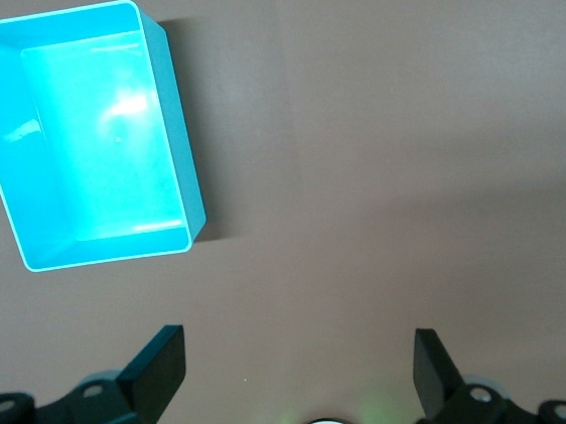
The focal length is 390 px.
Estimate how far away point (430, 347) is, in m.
0.134
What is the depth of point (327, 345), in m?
0.679
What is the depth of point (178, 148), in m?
0.554
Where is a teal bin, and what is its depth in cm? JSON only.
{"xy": [98, 183], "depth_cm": 61.5}
